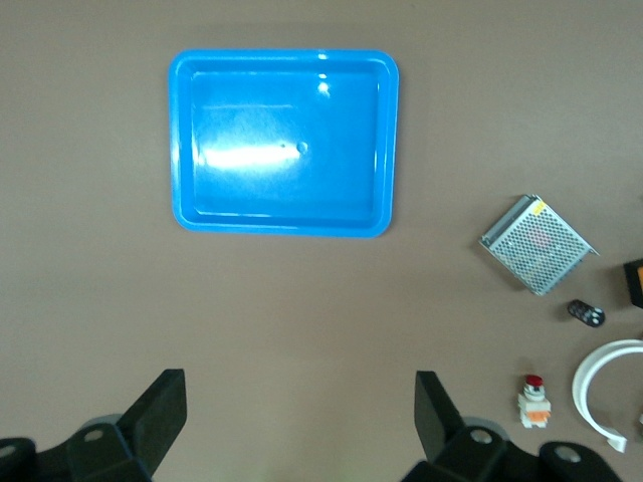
the surface at (304, 332) distance from viewpoint:
64.4 cm
closer to camera (the surface at (542, 260) vs the surface at (94, 381)):
The surface at (542, 260)
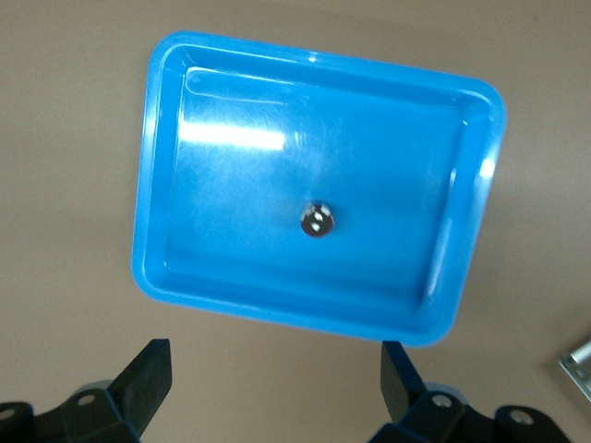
the surface at (538, 191) distance from viewpoint:
36.4 cm
closer to camera (the surface at (454, 90) vs the surface at (95, 252)):
The surface at (454, 90)
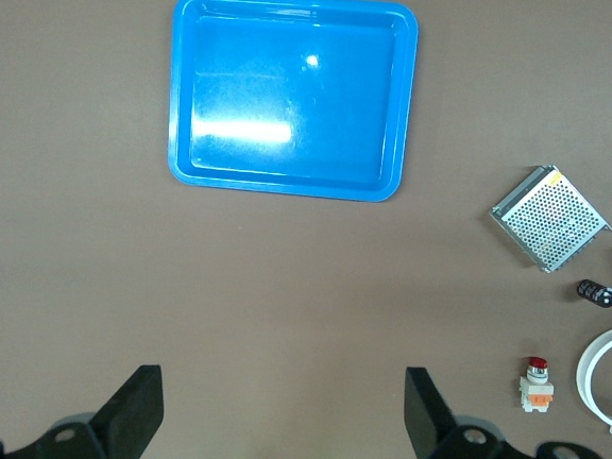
the surface at (580, 54) distance from viewpoint:
56.5 cm
